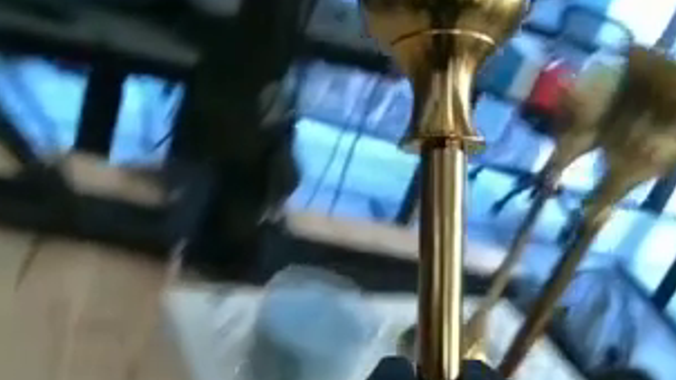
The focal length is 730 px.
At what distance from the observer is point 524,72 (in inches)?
93.79

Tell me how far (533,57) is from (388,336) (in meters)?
2.160

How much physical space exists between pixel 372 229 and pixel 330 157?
266.3 cm

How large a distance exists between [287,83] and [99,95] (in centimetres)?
88.3

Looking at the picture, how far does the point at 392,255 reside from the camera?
820 millimetres

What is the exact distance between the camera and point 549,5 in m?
4.007

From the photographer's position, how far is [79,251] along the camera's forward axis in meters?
0.647

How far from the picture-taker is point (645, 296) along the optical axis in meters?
3.447

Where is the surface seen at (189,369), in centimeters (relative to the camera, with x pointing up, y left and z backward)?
(-7.8, 6.4, -31.1)

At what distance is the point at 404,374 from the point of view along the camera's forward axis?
95 mm

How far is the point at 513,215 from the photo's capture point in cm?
382.7

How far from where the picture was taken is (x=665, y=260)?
391.0 cm

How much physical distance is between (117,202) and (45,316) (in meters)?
0.179

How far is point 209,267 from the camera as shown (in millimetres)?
693

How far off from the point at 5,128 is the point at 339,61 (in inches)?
26.47

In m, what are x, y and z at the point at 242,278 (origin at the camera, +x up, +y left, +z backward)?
(-0.085, 0.090, -0.693)

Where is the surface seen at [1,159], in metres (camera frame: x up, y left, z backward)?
(0.027, 0.322, -0.716)
